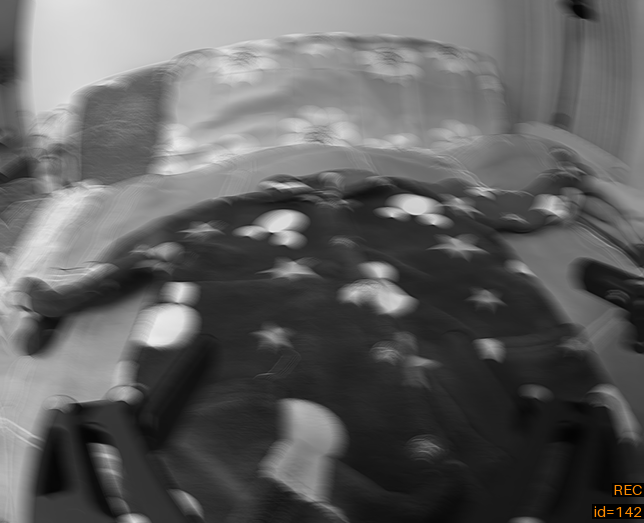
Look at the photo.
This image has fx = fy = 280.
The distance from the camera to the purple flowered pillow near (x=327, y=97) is 92.1 centimeters.
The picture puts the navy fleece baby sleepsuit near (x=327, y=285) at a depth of 27.1 centimeters.
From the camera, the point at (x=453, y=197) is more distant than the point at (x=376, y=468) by 27.1 centimeters.
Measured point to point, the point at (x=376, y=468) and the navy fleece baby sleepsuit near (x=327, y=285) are 17.4 centimeters apart.
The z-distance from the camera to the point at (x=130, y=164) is 85.7 centimeters.
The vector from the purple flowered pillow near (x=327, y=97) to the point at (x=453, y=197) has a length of 75.3 centimeters.
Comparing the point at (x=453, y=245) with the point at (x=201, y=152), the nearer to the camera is the point at (x=453, y=245).
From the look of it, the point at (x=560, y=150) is 37.5 centimeters from the camera.
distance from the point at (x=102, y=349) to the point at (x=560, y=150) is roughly 79.7 centimeters
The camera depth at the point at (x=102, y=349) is 22.9 centimeters.
